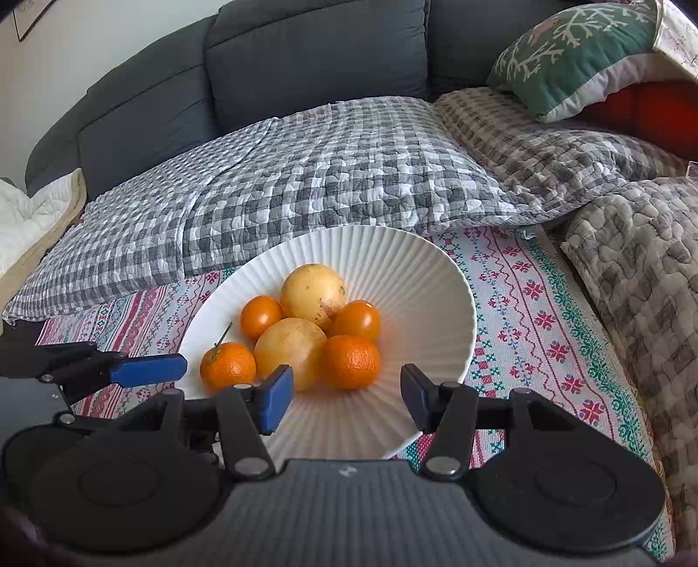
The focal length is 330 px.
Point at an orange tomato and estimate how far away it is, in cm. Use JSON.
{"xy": [260, 313], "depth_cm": 23.1}
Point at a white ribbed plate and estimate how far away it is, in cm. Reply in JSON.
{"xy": [420, 292], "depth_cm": 22.1}
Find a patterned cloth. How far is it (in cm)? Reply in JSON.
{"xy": [541, 339], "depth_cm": 19.7}
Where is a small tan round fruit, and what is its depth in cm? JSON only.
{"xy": [294, 341], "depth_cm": 20.0}
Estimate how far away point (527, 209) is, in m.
0.25
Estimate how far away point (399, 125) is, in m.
0.45
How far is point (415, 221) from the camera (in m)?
0.28
